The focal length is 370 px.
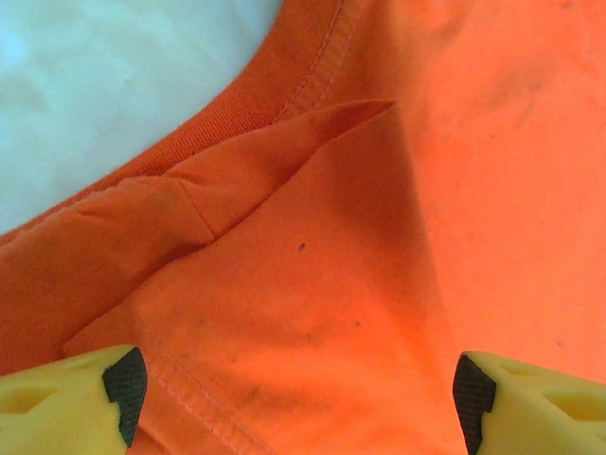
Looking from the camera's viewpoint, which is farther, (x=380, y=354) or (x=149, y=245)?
(x=380, y=354)

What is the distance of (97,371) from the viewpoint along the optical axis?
77 mm

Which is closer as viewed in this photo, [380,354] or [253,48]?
[253,48]

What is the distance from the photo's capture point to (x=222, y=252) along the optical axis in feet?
0.406

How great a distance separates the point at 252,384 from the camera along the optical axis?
12.7cm

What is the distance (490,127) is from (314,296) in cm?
11.8

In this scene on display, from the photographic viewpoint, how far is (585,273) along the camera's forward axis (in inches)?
8.39

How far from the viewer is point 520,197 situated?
0.189 meters

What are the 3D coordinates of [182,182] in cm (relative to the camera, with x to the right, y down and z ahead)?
(-3.5, -1.5, 11.3)

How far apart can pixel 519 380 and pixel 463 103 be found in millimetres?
131

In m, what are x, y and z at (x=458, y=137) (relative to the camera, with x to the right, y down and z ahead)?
(0.074, -0.042, 0.168)

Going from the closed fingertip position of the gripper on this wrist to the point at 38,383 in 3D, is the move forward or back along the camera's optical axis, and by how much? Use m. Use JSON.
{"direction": "back", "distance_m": 0.022}

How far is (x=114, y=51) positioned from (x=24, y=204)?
0.049 meters

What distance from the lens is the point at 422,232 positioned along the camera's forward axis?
6.12 inches

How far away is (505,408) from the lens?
7.3cm

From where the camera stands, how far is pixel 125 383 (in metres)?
0.086

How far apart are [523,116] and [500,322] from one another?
10.5cm

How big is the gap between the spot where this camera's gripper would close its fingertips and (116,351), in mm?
44

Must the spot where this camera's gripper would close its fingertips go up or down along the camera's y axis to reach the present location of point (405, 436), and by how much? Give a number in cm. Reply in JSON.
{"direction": "down", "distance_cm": 5.5}

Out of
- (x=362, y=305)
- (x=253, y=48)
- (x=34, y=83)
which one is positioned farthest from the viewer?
(x=362, y=305)

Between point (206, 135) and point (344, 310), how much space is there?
0.080 m

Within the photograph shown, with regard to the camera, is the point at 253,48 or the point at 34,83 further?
the point at 253,48

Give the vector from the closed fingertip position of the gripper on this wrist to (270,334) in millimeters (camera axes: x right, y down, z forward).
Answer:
(-10, 1, 34)

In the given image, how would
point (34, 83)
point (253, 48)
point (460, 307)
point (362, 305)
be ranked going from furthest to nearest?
point (460, 307), point (362, 305), point (253, 48), point (34, 83)

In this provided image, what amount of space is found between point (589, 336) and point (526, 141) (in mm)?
128

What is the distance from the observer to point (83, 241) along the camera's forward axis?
0.104 metres

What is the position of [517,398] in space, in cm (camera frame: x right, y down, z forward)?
(4.1, 3.1, 6.9)
